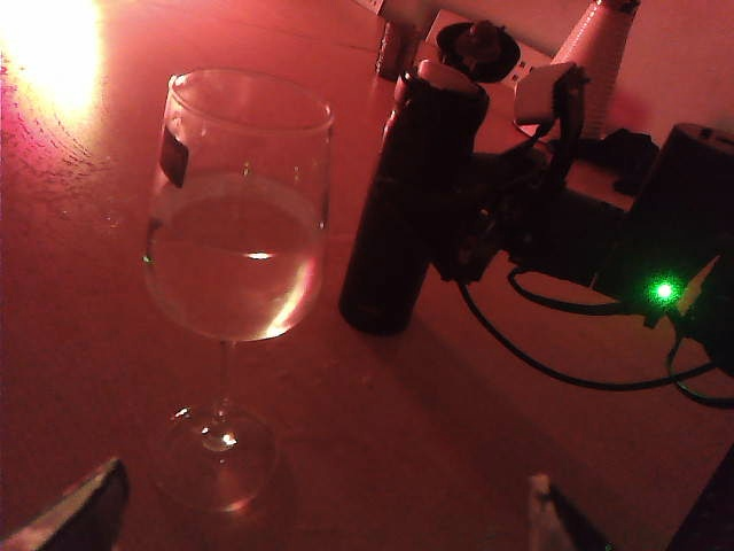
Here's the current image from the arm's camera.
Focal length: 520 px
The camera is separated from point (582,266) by 13.2 in.
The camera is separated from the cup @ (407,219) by 14.7 in.
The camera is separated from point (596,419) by 16.6 in.
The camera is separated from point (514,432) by 15.4 in.
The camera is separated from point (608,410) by 17.1 in.
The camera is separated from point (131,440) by 12.5 in.
